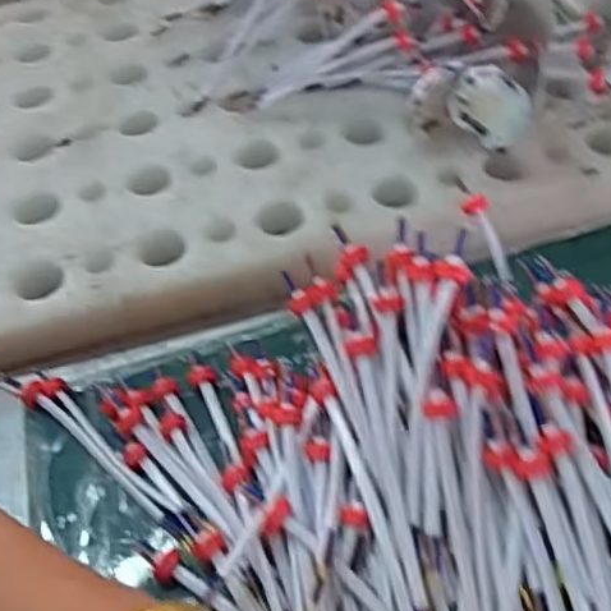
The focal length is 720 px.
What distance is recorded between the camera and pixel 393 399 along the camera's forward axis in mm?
310

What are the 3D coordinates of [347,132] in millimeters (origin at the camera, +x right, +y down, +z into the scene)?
(27, -114, 464)

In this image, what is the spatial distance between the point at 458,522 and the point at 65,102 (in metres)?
0.394

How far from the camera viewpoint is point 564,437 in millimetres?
275

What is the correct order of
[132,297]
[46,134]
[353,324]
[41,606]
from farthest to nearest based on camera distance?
[46,134]
[132,297]
[353,324]
[41,606]

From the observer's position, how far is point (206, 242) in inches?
16.20

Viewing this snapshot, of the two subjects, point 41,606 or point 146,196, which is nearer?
point 41,606

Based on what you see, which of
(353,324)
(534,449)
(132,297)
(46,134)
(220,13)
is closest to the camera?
(534,449)

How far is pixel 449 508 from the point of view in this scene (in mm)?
291

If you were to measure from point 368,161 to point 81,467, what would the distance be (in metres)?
0.239

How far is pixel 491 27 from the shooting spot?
17.76 inches

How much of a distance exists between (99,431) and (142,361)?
4.8 centimetres

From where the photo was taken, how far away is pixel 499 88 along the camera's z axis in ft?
1.412

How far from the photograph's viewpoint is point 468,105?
42.4 cm

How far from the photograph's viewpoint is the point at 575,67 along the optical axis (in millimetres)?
467

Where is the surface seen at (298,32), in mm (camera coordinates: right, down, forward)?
(-5, -207, 531)

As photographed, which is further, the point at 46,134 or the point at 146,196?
the point at 46,134

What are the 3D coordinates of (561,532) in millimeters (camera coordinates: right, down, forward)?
(96, 84, 280)

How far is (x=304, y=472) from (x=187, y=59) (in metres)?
0.333

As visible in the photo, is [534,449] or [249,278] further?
[249,278]

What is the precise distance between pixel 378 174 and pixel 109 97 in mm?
211

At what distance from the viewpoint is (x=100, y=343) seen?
40.6 cm

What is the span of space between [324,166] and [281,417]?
17.9cm
